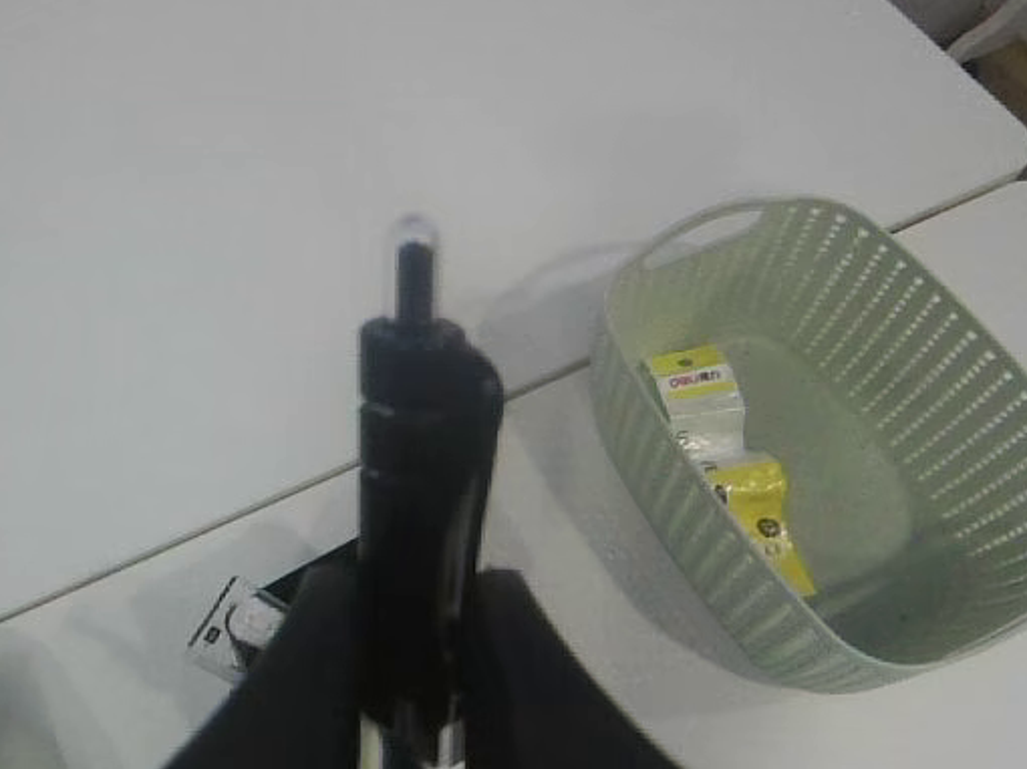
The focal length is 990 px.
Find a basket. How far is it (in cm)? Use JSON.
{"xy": [919, 335], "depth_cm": 47.4}
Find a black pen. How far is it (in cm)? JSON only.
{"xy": [415, 437], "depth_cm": 10.3}
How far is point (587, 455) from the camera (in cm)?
50.7
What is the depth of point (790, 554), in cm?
47.5
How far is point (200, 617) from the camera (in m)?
0.455
